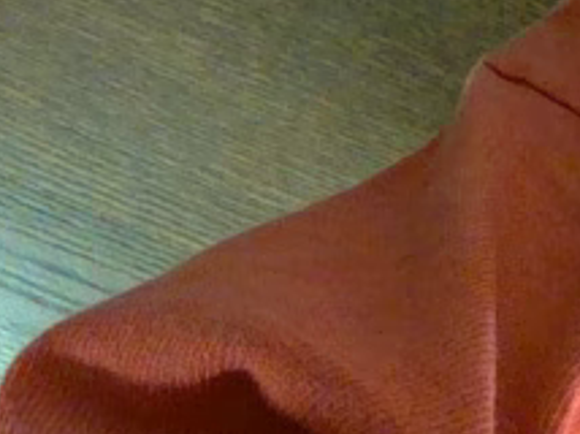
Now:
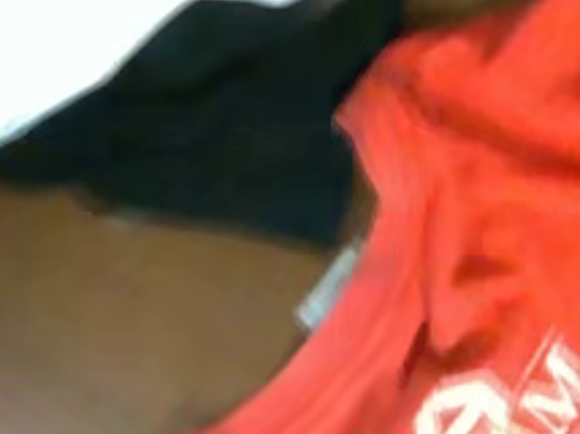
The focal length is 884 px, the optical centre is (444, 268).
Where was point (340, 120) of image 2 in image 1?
out of view
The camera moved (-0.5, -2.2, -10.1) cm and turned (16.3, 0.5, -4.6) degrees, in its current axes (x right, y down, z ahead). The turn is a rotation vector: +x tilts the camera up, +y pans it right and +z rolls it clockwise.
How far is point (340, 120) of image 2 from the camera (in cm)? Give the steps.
In image 1: out of view, so can't triangulate
Estimated depth ≈ 33.1 cm
